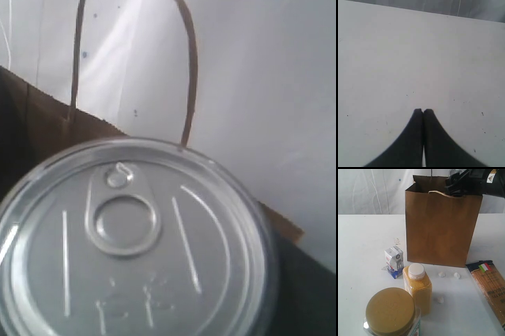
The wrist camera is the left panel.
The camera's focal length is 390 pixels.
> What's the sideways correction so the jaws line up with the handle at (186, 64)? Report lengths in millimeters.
right by 83 mm
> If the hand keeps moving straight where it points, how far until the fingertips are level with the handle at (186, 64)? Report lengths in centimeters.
42.1 cm
